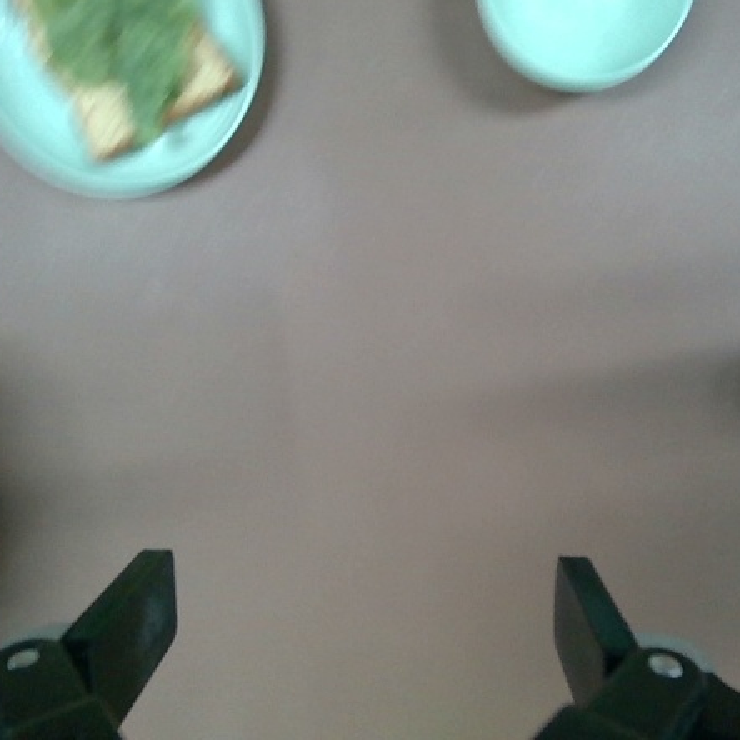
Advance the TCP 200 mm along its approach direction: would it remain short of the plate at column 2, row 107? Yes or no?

yes

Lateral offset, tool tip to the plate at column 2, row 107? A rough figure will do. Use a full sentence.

The off-center distance of the plate at column 2, row 107 from the gripper centerline is 267 mm left.

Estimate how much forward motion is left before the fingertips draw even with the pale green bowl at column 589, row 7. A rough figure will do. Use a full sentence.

Projected onto the approach axis, the distance from the fingertips to the pale green bowl at column 589, row 7 comes to 299 mm.

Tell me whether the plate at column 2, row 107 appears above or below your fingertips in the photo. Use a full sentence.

The plate at column 2, row 107 appears above the fingertips in the photo.

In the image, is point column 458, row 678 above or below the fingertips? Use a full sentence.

In the image, point column 458, row 678 is below the fingertips.

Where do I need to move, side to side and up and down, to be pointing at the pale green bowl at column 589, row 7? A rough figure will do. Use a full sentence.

Depth aside, aligning with the pale green bowl at column 589, row 7 needs a move of 134 mm right and 269 mm up.

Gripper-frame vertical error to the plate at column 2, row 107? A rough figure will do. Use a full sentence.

Looking through the wrist camera, the vertical separation between the gripper's forward line and the plate at column 2, row 107 is 202 mm up.

